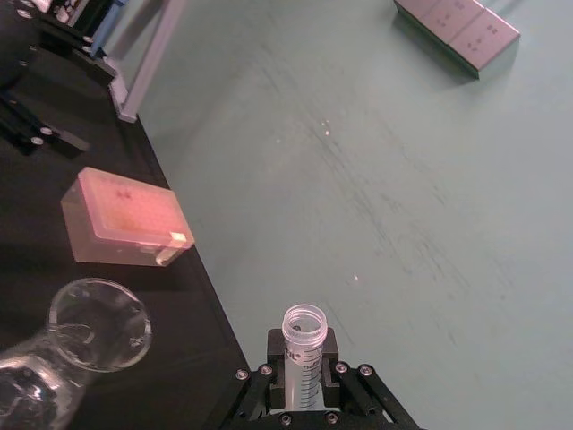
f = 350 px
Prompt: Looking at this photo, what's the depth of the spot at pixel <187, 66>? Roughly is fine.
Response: The depth of the spot at pixel <187, 66> is 1.09 metres.

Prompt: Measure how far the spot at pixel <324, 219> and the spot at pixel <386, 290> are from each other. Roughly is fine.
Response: The actual distance between the spot at pixel <324, 219> and the spot at pixel <386, 290> is close to 0.20 metres.

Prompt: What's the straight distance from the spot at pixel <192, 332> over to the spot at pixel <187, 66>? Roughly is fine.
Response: As the crow flies, the spot at pixel <192, 332> to the spot at pixel <187, 66> is 0.94 metres.

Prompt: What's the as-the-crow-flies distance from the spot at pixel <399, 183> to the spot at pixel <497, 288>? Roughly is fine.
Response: The Euclidean distance from the spot at pixel <399, 183> to the spot at pixel <497, 288> measures 0.26 metres.

